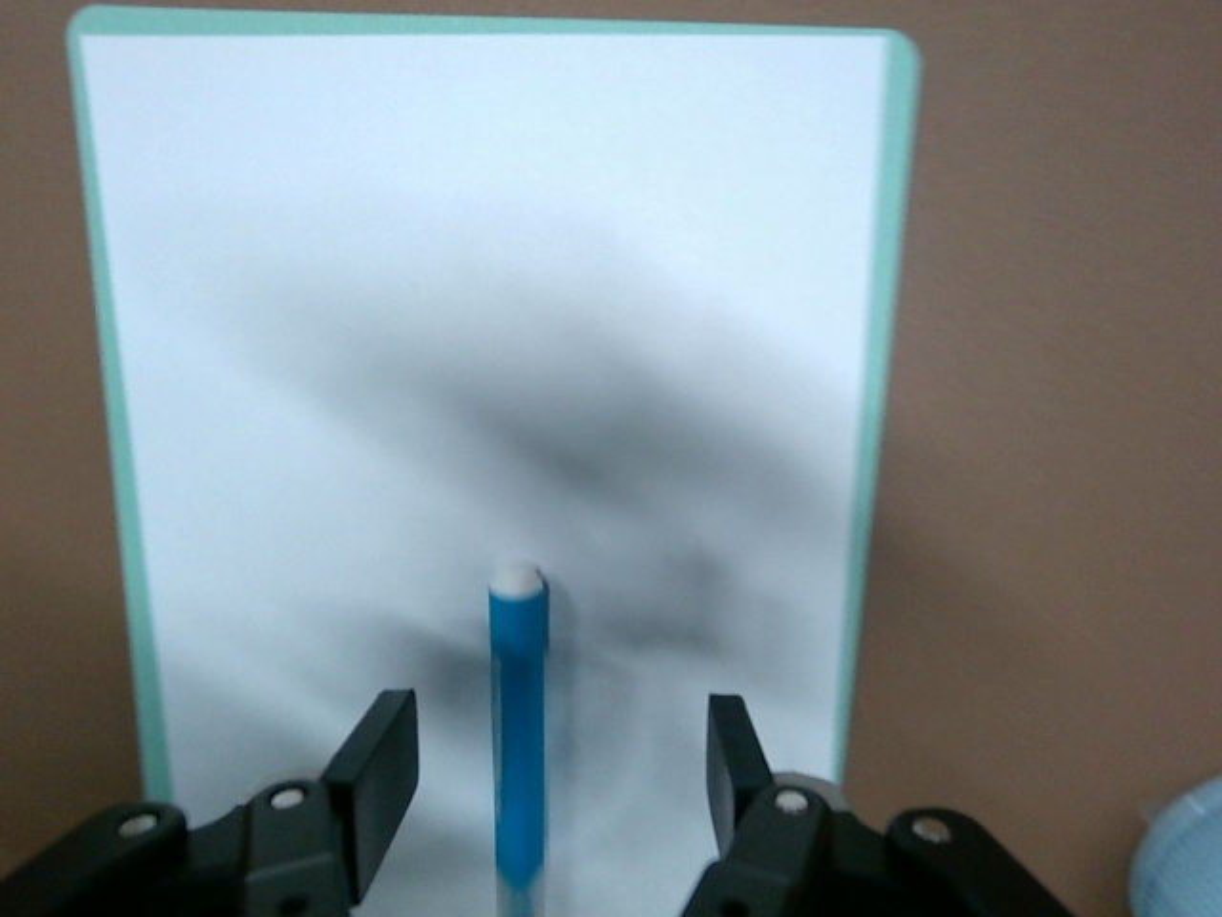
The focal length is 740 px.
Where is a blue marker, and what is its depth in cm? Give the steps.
Location: (520, 587)
Opposite edges: (495, 741), (543, 741)
Span in the image = 543 - 495 = 48 px
Physical span ≈ 1.4 cm
Distance = focal length * physical span / span in the image = 740 * 1.4 / 48 = 21.6 cm
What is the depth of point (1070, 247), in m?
0.198
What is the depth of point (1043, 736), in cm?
22.5
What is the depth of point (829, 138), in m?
0.193
